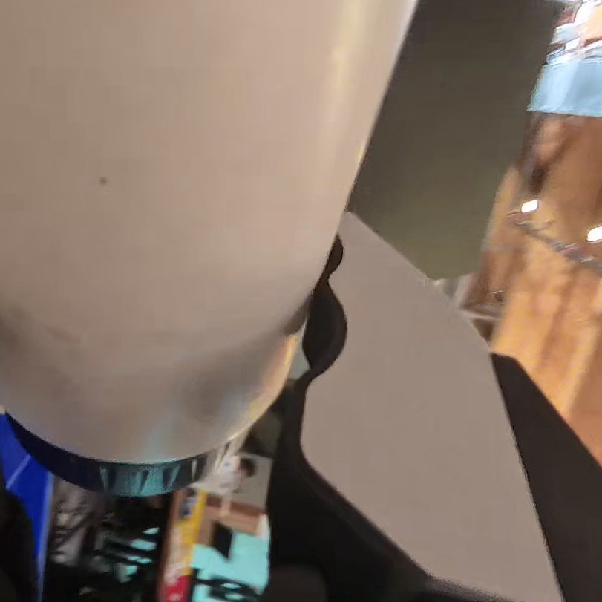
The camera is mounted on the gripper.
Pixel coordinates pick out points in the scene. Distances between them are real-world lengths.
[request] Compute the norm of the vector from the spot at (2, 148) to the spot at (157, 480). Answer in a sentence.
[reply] My estimate is 76 mm.
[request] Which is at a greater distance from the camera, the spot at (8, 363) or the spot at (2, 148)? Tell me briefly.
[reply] Probably the spot at (8, 363).
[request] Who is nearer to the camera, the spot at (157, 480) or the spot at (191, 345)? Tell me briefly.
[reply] The spot at (191, 345).
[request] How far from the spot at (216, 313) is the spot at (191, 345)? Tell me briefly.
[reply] About 7 mm.
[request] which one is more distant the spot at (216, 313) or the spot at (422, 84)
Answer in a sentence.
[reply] It's the spot at (422, 84).
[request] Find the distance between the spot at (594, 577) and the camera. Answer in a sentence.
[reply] I'd say 72 mm.
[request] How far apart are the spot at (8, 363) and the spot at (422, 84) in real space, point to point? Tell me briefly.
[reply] 505 mm
